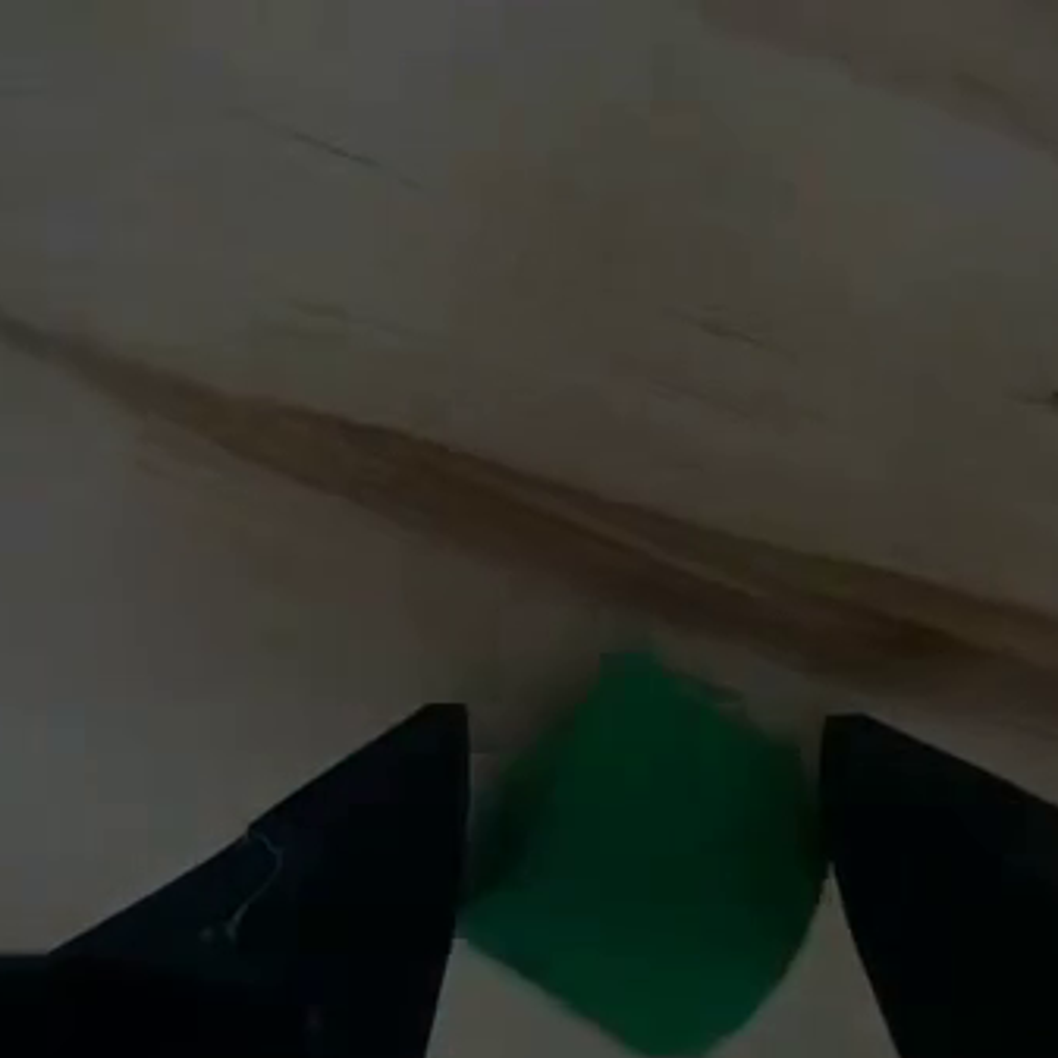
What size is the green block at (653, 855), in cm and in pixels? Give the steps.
True span: about 3.5 cm
Opposite edges: (515, 766), (797, 949)
Span in pixels = sqrt((797 - 515)^2 + (949 - 766)^2) = 336 px
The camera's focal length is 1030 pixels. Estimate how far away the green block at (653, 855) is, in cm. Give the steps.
Depth = focal length * true span / span in pixels = 1030 * 3.5 / 336 = 10.7 cm
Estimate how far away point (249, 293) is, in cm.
10.1
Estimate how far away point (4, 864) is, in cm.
12.7
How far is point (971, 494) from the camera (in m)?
0.104
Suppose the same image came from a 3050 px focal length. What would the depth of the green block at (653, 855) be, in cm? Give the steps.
Depth = focal length * true span / span in pixels = 3050 * 3.5 / 336 = 31.8 cm
